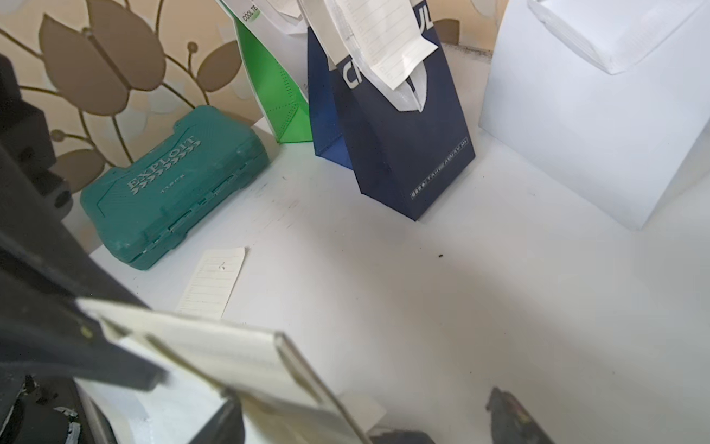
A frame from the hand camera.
camera to point (639,432) distance pls
Report lengths in mm. Format: JSON
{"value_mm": 271}
Which sits in front relative to the camera, point (498,338) or point (287,296)? Format: JSON
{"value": "point (498,338)"}
Depth reading at point (495,24)? Report lengths in mm. Format: JSON
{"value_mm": 586}
Could you estimate how far point (348,260) is from the camera? Report lengths in mm. Format: JSON
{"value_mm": 431}
What is the distance between the camera and point (522,174)? Report lengths in mm. Format: JSON
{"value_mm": 437}
